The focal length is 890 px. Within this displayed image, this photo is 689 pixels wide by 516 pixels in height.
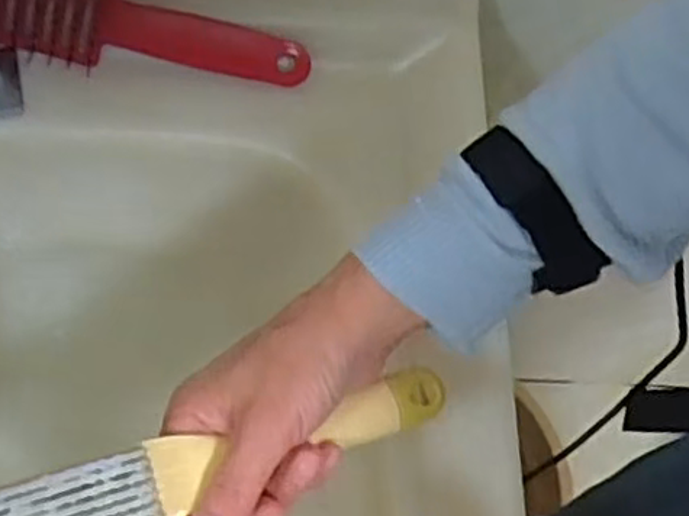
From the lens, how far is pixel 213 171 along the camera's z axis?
574mm

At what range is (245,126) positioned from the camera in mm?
571

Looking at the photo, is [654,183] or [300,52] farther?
[300,52]

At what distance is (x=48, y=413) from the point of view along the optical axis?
0.546m

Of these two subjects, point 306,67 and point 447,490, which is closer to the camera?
point 447,490

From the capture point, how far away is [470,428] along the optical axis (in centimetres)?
48.4

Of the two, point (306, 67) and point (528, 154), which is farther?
point (306, 67)

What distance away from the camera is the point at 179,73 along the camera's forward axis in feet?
1.866

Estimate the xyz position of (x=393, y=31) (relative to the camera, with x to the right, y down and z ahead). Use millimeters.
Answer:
(32, -152, 601)

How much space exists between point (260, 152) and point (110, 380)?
183 mm

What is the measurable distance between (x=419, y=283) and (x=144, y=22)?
292 millimetres

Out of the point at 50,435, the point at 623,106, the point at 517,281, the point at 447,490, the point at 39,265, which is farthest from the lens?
the point at 39,265

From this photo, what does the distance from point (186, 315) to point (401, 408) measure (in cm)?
22.7

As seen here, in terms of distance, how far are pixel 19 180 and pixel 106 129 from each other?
6.8 centimetres

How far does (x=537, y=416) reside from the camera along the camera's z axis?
121.7cm

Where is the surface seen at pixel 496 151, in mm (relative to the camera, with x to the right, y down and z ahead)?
(62, -44, 376)

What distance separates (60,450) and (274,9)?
12.42 inches

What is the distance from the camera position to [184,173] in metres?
0.577

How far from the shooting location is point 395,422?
16.24 inches

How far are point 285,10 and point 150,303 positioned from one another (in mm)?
216

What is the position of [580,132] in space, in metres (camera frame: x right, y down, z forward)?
(0.088, -0.047, 0.345)

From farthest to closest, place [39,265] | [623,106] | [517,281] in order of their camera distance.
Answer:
[39,265], [517,281], [623,106]

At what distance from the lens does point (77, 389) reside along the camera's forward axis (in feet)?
1.874
